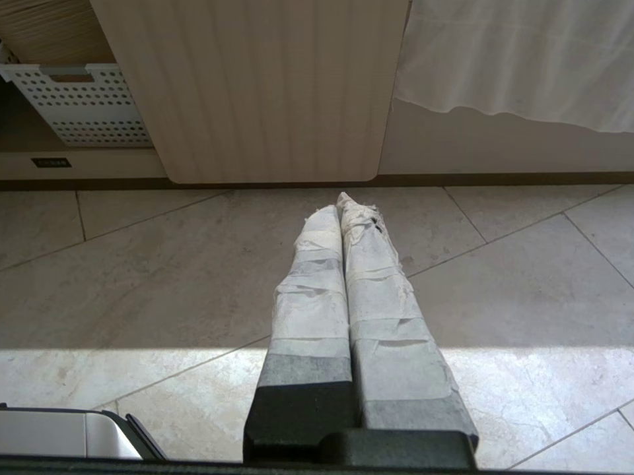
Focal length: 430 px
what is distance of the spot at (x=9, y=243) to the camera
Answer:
31.9 inches
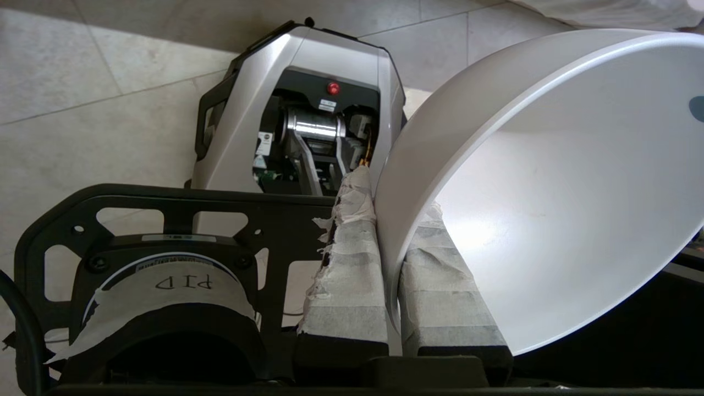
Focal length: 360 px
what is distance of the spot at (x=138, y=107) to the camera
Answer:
37.4 inches
